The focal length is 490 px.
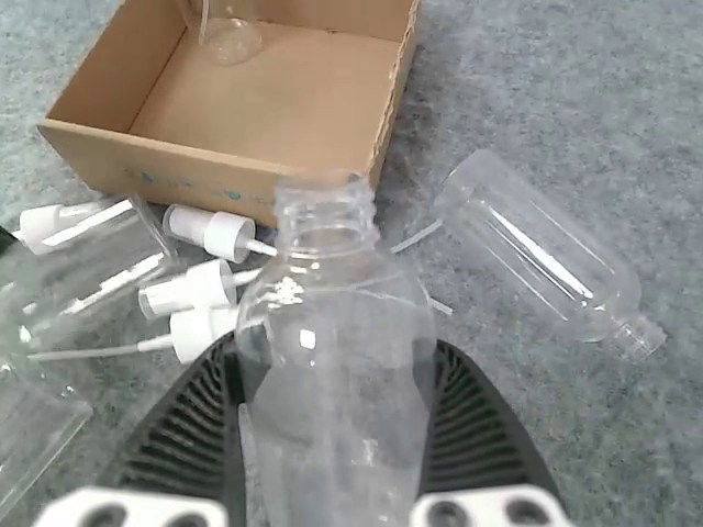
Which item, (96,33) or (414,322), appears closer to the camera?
(414,322)

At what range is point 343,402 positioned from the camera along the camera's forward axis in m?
0.110

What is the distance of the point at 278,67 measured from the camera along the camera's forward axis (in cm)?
33.1

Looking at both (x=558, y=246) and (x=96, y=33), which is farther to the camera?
(x=96, y=33)

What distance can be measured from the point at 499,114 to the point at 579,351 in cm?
15.3

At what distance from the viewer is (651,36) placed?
33.6cm

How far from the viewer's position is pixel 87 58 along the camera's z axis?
0.852 ft

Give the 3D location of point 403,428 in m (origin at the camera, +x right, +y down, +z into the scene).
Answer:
(0.010, 0.038, 0.115)

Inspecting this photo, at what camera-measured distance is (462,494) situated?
0.077 m

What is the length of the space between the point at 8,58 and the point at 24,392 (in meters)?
0.262

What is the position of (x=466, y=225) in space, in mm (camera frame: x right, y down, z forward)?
(56, -21, 267)

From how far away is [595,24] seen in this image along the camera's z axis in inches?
13.52

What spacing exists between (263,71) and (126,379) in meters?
0.211

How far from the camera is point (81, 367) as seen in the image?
23.6cm

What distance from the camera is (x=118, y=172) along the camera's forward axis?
25.2 centimetres

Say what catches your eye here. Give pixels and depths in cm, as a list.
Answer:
- open-necked bottle (330, 284): 11.1 cm
- cardboard box (220, 166): 21.9 cm

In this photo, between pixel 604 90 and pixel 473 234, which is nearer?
pixel 473 234
